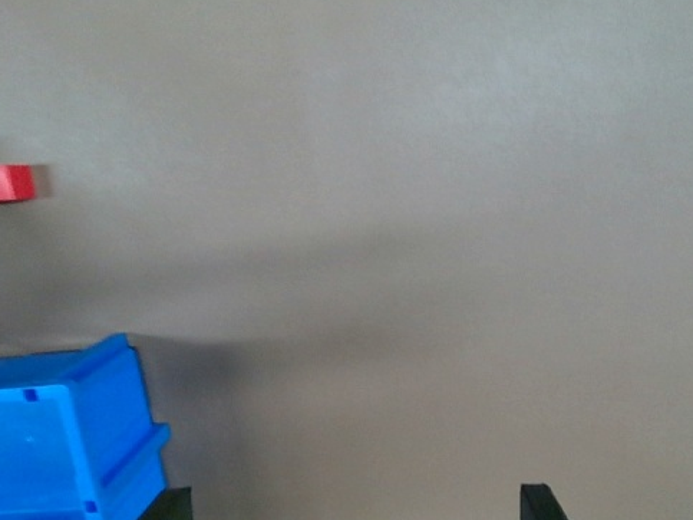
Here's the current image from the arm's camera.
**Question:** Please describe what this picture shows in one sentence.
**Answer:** A blue plastic bin and a small red block sit at the left side of a plain greyish surface, with two dark gripper tips visible at the bottom edge.

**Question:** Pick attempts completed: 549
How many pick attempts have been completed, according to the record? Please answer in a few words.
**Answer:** 549 pick attempts

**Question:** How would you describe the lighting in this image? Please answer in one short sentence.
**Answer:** The lighting is soft and somewhat dim, with diffuse shadows on the surface.

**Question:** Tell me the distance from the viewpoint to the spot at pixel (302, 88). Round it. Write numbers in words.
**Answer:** Fifty-seven centimetres

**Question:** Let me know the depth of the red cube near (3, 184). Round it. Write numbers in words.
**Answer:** Sixty centimetres

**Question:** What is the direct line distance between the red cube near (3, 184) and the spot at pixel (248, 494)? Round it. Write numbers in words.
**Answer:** Forty-three centimetres

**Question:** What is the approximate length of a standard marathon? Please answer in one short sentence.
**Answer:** A standard marathon is approximately 42.2 kilometres long.

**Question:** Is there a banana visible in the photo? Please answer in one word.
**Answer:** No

